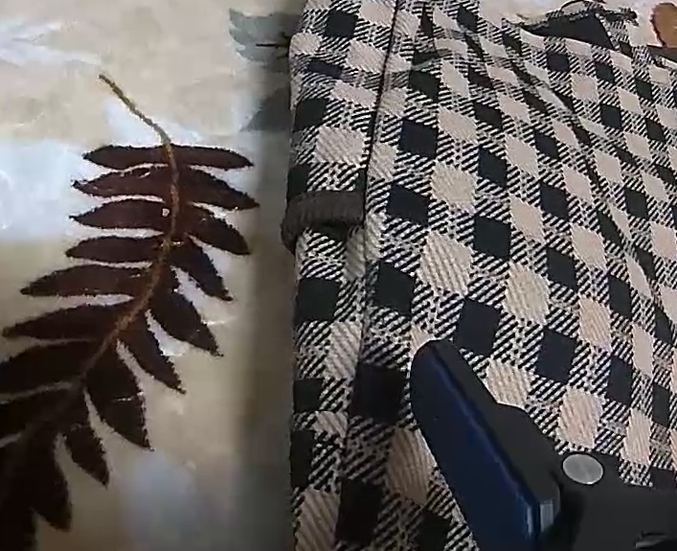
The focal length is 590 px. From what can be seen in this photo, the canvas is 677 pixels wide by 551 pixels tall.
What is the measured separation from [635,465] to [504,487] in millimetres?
101

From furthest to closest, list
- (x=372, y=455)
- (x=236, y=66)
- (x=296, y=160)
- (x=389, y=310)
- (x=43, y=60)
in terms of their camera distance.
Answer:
(x=236, y=66) > (x=43, y=60) > (x=296, y=160) > (x=389, y=310) > (x=372, y=455)

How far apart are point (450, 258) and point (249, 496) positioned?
0.279 feet

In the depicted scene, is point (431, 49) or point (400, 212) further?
point (431, 49)

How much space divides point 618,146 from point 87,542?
0.826 ft

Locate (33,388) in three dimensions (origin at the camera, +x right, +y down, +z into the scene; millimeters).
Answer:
(-81, 33, 143)

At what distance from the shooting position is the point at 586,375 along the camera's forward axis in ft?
0.526

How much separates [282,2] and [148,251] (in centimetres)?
17.3

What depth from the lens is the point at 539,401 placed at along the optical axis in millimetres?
155

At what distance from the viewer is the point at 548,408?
0.509 ft

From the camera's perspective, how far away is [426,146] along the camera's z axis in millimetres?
180

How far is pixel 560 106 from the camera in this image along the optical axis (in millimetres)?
237

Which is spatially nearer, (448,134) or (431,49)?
(448,134)

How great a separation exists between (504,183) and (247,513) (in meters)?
0.124

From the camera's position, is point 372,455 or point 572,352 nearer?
point 372,455

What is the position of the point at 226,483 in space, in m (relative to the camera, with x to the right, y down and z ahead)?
(-0.029, 0.058, 0.156)

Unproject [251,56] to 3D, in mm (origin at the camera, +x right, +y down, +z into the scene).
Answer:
(-38, -100, 255)

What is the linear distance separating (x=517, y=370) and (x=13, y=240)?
0.495 feet

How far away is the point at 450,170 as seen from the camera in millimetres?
178

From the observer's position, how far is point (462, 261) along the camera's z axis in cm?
16.3

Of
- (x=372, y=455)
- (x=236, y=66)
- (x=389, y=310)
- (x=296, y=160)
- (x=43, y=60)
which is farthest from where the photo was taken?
(x=236, y=66)

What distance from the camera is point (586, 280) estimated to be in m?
0.176

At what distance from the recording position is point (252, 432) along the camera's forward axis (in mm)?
166
